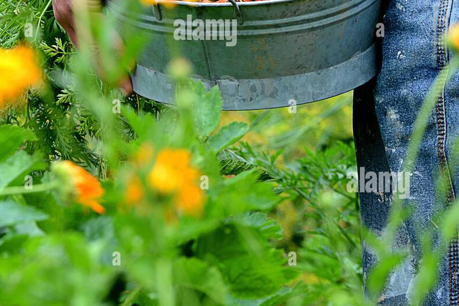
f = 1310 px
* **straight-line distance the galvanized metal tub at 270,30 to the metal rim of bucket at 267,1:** 0.05 m
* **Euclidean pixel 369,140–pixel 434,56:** 0.20 m
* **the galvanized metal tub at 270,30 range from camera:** 1.46 m
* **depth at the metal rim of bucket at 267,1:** 1.43 m
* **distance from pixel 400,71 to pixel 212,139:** 0.54 m
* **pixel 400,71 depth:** 1.66 m
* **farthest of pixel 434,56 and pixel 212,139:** pixel 434,56
